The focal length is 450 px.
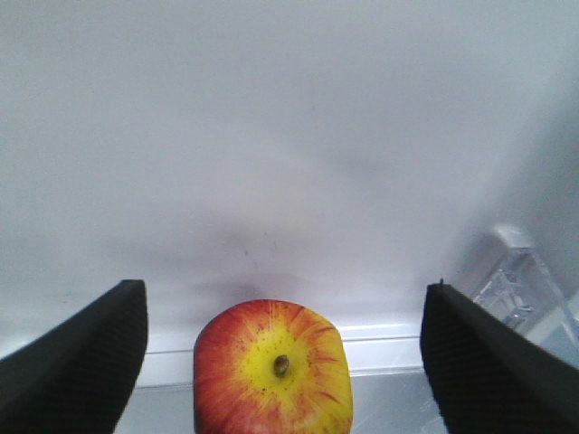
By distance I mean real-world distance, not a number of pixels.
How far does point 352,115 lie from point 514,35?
6.1cm

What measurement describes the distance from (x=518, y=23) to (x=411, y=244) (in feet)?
0.357

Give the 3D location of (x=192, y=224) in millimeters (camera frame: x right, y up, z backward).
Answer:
(-43, -10, -200)

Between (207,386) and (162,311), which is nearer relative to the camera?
(207,386)

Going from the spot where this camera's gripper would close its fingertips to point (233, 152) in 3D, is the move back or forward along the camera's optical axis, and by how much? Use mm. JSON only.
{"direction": "forward", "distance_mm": 57}

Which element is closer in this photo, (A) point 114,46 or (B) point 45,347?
(B) point 45,347

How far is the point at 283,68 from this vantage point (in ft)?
0.511

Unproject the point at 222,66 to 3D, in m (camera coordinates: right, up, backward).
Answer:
(-0.023, 0.047, -0.154)

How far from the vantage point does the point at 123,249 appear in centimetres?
20.7

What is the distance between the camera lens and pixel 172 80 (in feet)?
0.516

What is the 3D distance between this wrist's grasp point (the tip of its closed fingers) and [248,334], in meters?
0.076

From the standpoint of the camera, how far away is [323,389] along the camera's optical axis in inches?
6.90

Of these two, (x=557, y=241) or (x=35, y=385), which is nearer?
(x=35, y=385)

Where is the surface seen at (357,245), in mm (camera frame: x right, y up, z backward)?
(33, -21, -219)

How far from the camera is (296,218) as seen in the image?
0.670 feet

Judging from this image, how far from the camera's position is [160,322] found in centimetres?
24.6

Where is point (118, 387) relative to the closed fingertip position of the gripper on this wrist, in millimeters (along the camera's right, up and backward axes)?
(-39, -12, 18)

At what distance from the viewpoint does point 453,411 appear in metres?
0.103

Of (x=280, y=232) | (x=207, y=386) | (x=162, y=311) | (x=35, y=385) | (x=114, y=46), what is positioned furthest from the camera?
(x=162, y=311)

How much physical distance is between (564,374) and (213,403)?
12.7cm

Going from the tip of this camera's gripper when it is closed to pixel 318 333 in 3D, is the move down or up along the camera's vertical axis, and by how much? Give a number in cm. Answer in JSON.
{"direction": "down", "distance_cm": 2.7}

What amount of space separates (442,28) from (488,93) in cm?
3.5

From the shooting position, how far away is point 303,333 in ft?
0.635

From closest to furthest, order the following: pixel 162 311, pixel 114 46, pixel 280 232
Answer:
pixel 114 46 < pixel 280 232 < pixel 162 311

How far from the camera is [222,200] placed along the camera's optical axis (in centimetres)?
19.4

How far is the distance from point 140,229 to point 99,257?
0.028 metres

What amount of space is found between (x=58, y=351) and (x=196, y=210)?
117mm
